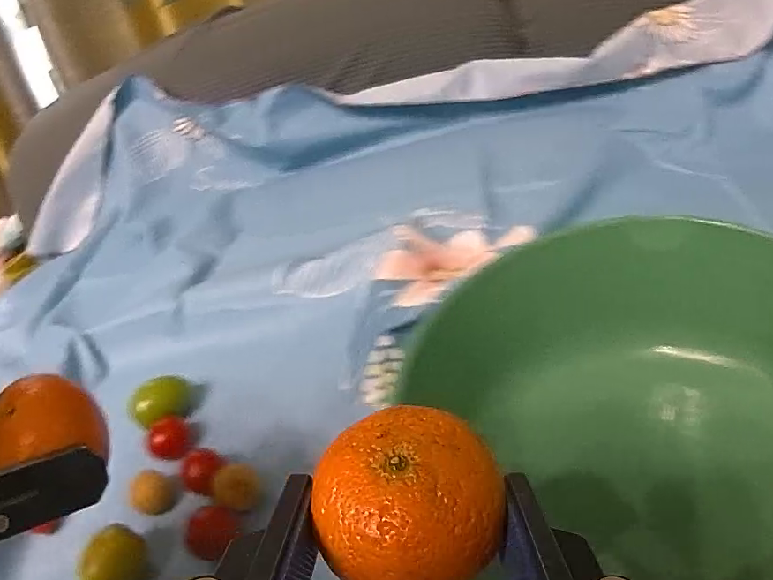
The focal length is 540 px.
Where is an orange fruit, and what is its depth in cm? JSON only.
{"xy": [409, 493], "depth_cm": 9.6}
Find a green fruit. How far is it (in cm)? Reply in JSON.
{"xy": [115, 568], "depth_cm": 23.0}
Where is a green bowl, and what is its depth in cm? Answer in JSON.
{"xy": [703, 402], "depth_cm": 23.3}
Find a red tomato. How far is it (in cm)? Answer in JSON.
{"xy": [198, 469], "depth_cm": 27.3}
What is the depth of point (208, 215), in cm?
51.9
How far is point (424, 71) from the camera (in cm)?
55.5
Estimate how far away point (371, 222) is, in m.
0.446
